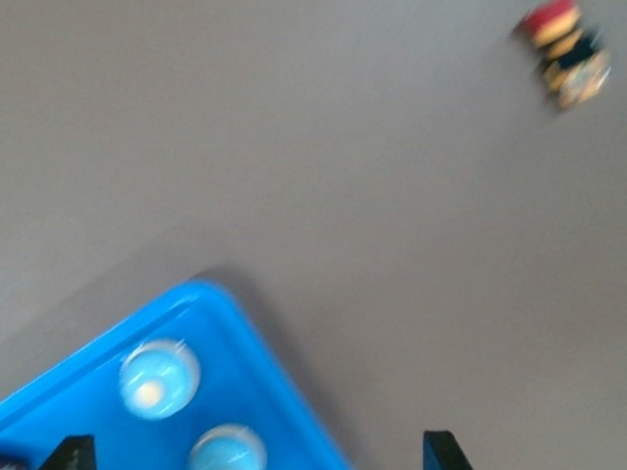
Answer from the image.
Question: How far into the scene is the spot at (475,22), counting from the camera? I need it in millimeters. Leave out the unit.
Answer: 449

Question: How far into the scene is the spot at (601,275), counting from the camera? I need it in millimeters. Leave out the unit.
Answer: 475

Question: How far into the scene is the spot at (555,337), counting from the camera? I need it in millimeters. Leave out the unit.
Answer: 481

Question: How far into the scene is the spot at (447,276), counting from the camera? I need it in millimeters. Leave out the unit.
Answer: 474

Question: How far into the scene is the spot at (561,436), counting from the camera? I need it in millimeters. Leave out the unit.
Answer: 492

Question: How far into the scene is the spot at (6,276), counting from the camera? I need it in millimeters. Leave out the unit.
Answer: 470

